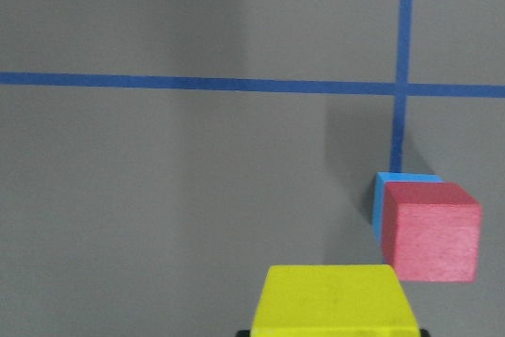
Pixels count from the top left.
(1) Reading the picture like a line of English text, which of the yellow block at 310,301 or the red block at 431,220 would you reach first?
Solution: The yellow block
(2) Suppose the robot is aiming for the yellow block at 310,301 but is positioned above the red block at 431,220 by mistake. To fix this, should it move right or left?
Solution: Left
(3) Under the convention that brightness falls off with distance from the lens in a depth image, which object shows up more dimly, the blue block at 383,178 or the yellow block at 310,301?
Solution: The blue block
